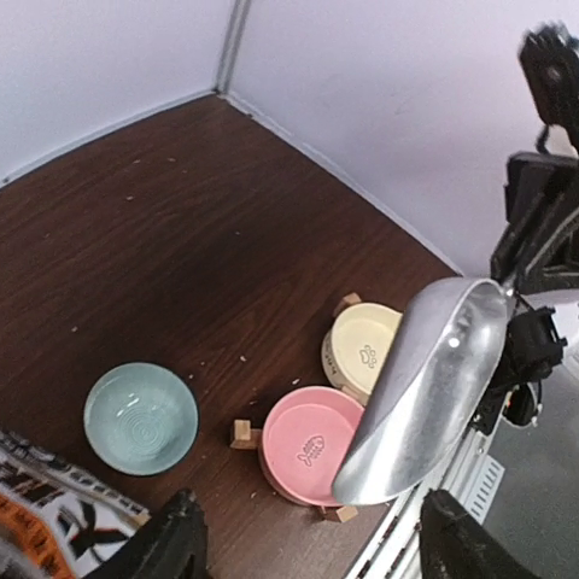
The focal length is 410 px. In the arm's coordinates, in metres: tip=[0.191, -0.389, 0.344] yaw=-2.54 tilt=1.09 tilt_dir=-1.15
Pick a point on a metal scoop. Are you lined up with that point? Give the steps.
Metal scoop: pixel (444, 356)
Spot straight below the gripper: (203, 540)
Offset right in the picture ≈ 0.057 m
Offset up in the picture ≈ 0.059 m
Picture right, in the arm's axes = (cos(yaw), sin(yaw)) = (cos(-2.54), sin(-2.54)) = (-0.824, -0.566)
Picture up, in the arm's axes = (-sin(yaw), cos(yaw)) = (0.566, -0.824)
Move = offset right · picture right + offset up · picture up = 0.057 · (-0.824, -0.566) + 0.059 · (0.566, -0.824) = (-0.014, -0.081) m
New position = tip + move = (0.191, -0.389) + (-0.014, -0.081) = (0.177, -0.470) m
Length of the move = √((-0.014)² + (-0.081)²) = 0.082 m
Lined up (within 0.02 m)? 0.082 ≥ 0.02, so no
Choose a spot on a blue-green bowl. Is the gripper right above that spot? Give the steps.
Blue-green bowl: pixel (141, 413)
Spot straight below the gripper: (203, 540)
Offset right in the picture ≈ -0.078 m
Offset up in the picture ≈ 0.118 m
Picture right, in the arm's axes = (cos(yaw), sin(yaw)) = (cos(-2.54), sin(-2.54)) = (-0.824, -0.566)
Picture up, in the arm's axes = (-sin(yaw), cos(yaw)) = (0.566, -0.824)
Move = offset right · picture right + offset up · picture up = -0.078 · (-0.824, -0.566) + 0.118 · (0.566, -0.824) = (0.131, -0.053) m
New position = tip + move = (0.191, -0.389) + (0.131, -0.053) = (0.322, -0.442) m
Length of the move = √(0.131² + (-0.053)²) = 0.141 m
Lined up (within 0.02 m)? 0.141 ≥ 0.02, so no
